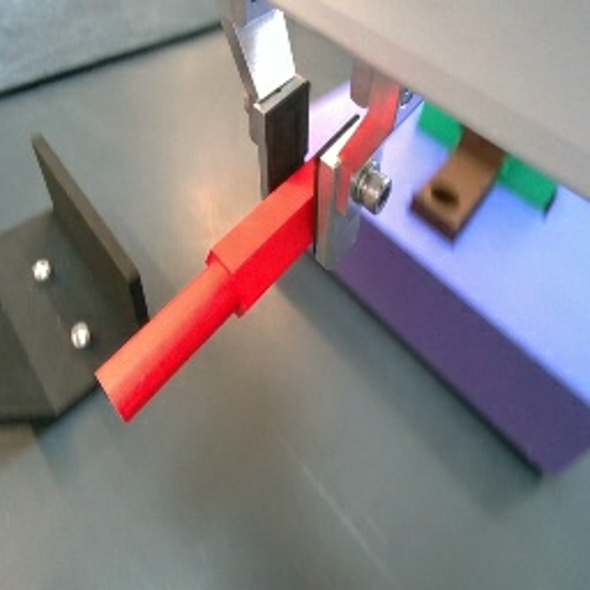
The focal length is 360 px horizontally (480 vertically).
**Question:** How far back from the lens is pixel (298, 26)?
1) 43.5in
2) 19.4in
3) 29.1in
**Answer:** 2)

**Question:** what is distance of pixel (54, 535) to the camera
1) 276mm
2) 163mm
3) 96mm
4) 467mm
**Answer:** 2)

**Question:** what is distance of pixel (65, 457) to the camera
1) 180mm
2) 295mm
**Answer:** 1)

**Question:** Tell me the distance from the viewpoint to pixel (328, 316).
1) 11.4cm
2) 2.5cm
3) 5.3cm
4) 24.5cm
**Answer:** 4)

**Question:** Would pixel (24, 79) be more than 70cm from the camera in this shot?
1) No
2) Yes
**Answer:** 1)

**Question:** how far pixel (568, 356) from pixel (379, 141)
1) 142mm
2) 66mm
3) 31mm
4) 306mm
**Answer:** 1)

